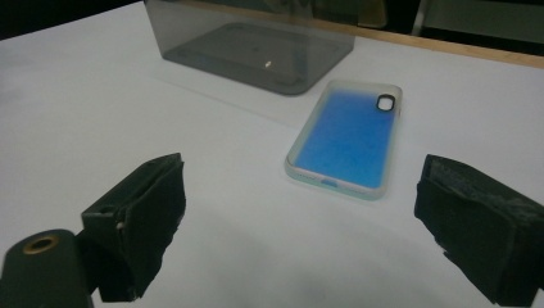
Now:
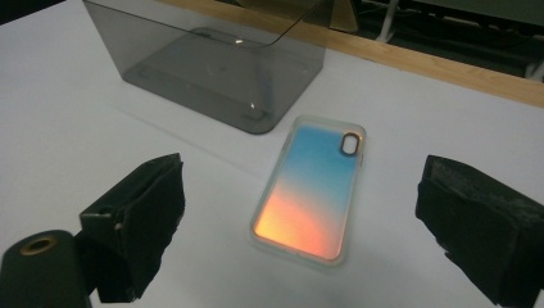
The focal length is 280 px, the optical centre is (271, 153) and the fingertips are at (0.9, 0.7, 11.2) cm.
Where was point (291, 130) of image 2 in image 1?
[325, 91]
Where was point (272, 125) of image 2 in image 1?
[305, 88]
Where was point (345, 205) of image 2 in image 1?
[384, 150]
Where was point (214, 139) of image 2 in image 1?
[249, 100]
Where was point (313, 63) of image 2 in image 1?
[344, 46]
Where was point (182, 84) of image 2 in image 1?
[218, 60]
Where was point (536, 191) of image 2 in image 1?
out of view
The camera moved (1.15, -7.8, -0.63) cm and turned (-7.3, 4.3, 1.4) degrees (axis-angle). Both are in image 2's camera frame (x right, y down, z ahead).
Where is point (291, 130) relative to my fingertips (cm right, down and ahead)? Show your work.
In image 1: (325, 91)
Lens distortion: small
Corrected for the turn = (325, 91) rotated by (7.3, -4.3, -1.4) degrees = (303, 52)
Parallax in y = 52 − 130 = -78 px
Pixels from centre = 52 − 153 = -101 px
Depth = (focal length × move down − pixels from centre × move ahead) / parallax = (280 × (-7.8) − (-101) × (-0.63)) / (-78) = (-2184 − 63.63) / (-78) = -2247.63 / (-78) = 28.8 cm
Right of the camera = (x − centre x) × depth / focal length = (291 − 271) × 28.8 / 280 = 2.1 cm
Down from the camera = (y − centre y) × depth / focal length = (130 − 153) × 28.8 / 280 = -2.4 cm
From the fingertips = (right, down, depth) − fingertips = (2.1, -2.4, 28.8) − (0.9, 0.7, 11.2) = (1.2, -3.1, 17.6) cm
Between the fingers? no
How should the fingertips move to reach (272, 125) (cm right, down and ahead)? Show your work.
In image 1: (305, 88)
Lens distortion: small
Corrected for the turn = (305, 88) rotated by (7.3, -4.3, -1.4) degrees = (283, 49)
Parallax in y = 49 − 125 = -76 px
Pixels from centre = 49 − 153 = -104 px
Depth = (focal length × move down − pixels from centre × move ahead) / parallax = (280 × (-7.8) − (-104) × (-0.63)) / (-76) = (-2184 − 65.52) / (-76) = -2249.52 / (-76) = 29.6 cm
Right of the camera = (x − centre x) × depth / focal length = (272 − 271) × 29.6 / 280 = 0.1 cm
Down from the camera = (y − centre y) × depth / focal length = (125 − 153) × 29.6 / 280 = -3.0 cm
From the fingertips = (right, down, depth) − fingertips = (0.1, -3.0, 29.6) − (0.9, 0.7, 11.2) = (-0.8, -3.7, 18.4) cm
Between the fingers? no
